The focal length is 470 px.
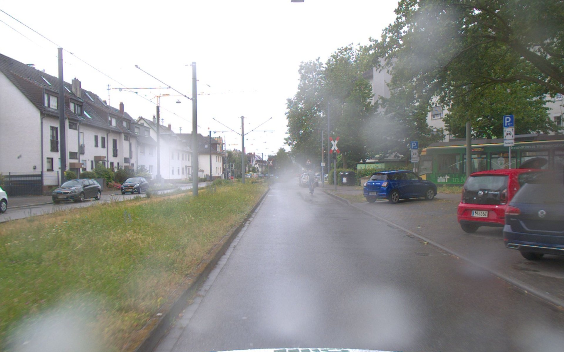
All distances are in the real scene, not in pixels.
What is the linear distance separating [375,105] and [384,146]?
10036 mm

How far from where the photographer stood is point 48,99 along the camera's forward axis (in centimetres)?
4337

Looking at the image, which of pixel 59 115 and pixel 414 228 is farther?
pixel 59 115

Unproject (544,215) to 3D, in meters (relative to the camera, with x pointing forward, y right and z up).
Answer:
(7.26, 3.94, -0.61)

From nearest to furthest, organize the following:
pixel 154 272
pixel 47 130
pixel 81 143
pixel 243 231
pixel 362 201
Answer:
pixel 154 272, pixel 243 231, pixel 362 201, pixel 47 130, pixel 81 143

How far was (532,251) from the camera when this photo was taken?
8179 millimetres

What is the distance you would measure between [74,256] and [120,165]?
185 ft

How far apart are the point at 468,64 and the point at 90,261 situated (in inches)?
785

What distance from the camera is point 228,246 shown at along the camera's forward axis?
31.8ft

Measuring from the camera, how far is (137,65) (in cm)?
2490

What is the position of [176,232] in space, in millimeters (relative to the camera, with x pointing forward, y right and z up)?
(10231, -2380, -1225)

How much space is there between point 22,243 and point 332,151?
2950cm

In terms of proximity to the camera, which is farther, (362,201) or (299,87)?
(299,87)

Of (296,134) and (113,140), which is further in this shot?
(296,134)

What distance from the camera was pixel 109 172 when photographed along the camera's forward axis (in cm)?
5218

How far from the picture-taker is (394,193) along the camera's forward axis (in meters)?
22.2

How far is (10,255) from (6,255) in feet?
2.28

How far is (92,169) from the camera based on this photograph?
170 feet

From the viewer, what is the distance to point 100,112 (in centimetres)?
5801

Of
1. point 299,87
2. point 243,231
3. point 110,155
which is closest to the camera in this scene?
point 243,231

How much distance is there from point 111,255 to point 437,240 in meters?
6.97

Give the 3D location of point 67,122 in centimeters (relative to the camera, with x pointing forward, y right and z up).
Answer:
(4527, -2096, 460)

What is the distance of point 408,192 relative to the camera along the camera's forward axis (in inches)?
892
